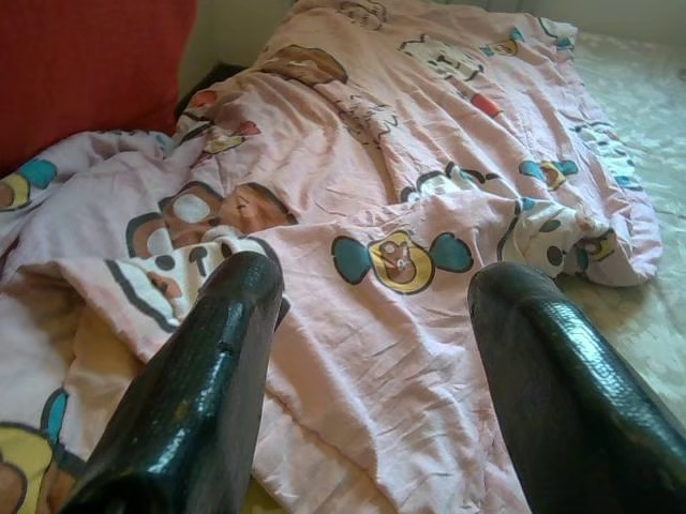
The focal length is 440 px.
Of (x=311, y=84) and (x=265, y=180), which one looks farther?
(x=311, y=84)

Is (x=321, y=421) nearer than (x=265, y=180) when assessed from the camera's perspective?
Yes

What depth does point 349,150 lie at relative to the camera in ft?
1.99

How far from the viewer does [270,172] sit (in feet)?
1.75

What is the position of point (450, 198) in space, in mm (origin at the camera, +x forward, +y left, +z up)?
(466, -116, 64)

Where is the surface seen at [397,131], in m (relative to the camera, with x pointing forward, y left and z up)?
(0.646, -0.081, 0.190)

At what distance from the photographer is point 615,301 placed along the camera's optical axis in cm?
50.9

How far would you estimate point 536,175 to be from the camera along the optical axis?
2.042ft

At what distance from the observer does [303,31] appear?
3.024ft

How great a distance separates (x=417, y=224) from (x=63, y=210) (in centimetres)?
34.0

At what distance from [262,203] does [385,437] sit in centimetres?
28.8

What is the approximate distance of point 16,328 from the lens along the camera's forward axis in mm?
284

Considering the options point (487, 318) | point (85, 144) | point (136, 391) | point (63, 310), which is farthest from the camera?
point (85, 144)

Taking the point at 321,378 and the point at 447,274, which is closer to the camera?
the point at 321,378

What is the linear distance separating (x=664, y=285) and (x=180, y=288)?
57.7 cm

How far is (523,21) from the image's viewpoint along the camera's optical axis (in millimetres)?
1041

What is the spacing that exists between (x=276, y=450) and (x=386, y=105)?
0.57 metres

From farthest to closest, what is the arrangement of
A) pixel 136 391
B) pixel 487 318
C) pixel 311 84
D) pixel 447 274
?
pixel 311 84
pixel 447 274
pixel 487 318
pixel 136 391

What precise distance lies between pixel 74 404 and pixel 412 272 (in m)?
0.29

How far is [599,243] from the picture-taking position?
457 millimetres

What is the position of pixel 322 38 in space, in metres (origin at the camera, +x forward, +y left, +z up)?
(0.891, 0.045, 0.459)

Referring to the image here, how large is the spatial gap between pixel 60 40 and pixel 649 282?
27.67 inches

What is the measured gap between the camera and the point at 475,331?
0.342ft
